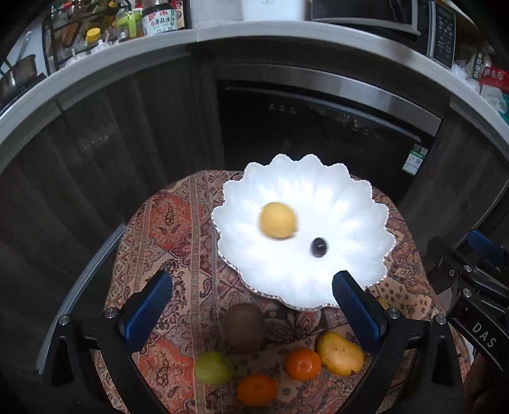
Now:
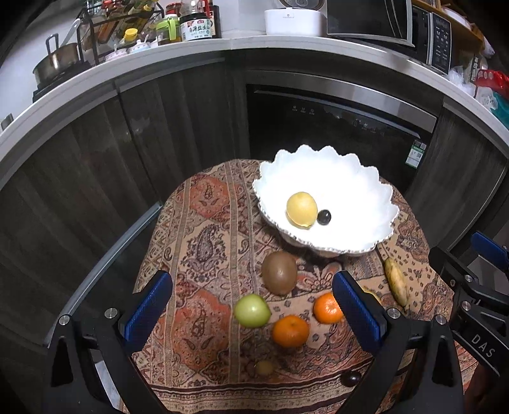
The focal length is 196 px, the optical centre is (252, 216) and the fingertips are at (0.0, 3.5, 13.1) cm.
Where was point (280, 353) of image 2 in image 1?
[248, 407]
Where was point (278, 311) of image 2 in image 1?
[244, 364]
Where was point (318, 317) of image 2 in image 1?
[289, 372]
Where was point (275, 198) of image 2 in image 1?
[243, 229]
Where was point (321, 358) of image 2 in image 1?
[292, 411]
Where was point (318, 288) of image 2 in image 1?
[292, 338]
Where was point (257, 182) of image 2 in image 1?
[219, 209]
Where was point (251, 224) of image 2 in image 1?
[215, 259]
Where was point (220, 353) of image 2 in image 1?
[187, 402]
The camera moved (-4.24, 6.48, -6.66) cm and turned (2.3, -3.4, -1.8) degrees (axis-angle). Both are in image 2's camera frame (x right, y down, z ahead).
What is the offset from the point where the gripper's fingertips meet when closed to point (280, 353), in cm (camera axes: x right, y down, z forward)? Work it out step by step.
In image 1: (248, 407)
Lens distortion: too large to triangulate
Estimated depth ≈ 22.0 cm
Right of the camera ≈ 3.9 cm
Down from the camera ≈ 18.8 cm
From the fingertips = (right, down, depth) − fingertips = (3.9, 18.8, 22.0) − (0.0, 3.5, 13.1) = (3.9, 15.3, 8.9) cm
Between the fingers? no
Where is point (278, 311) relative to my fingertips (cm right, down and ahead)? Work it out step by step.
In image 1: (244, 364)
Lens distortion: too large to triangulate
Estimated depth ≈ 26.4 cm
Right of the camera ≈ 3.9 cm
Down from the camera ≈ 14.0 cm
From the fingertips = (right, down, depth) − fingertips = (3.9, 14.0, 26.4) − (0.0, 3.5, 13.1) = (3.9, 10.5, 13.3) cm
Between the fingers? no
